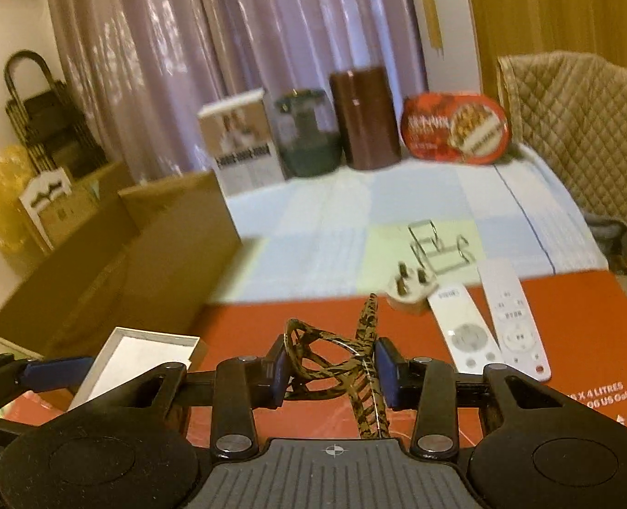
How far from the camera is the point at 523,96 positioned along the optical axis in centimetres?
52.7

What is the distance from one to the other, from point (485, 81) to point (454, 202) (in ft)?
1.094

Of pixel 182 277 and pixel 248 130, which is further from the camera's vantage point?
pixel 248 130

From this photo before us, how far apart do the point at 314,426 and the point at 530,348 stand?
193 millimetres

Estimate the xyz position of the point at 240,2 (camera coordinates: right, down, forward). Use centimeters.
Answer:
(-33.4, -109.0, 117.7)

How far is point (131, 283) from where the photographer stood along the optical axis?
1.007 feet

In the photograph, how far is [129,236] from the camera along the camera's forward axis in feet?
1.790

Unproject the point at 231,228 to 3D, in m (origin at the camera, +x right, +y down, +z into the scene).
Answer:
(-0.121, -0.038, 0.500)

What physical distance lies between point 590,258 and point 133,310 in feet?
1.656

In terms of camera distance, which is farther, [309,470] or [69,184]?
[69,184]

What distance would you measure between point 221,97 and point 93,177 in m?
0.689

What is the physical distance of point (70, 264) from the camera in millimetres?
424

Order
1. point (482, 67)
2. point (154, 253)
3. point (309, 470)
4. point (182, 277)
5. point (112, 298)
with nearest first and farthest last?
1. point (309, 470)
2. point (112, 298)
3. point (154, 253)
4. point (182, 277)
5. point (482, 67)

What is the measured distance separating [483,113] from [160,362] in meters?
0.592

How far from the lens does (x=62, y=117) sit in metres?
1.495

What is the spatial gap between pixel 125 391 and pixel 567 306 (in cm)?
35.9

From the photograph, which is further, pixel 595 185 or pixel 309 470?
pixel 595 185

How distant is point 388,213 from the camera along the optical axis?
49.4 cm

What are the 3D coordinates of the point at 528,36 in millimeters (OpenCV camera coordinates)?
(430, -453, 497)

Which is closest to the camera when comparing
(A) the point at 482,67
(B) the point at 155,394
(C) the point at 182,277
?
(B) the point at 155,394

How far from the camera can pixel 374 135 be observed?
60.0 cm

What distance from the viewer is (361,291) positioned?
0.374 metres

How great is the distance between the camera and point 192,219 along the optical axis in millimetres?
407
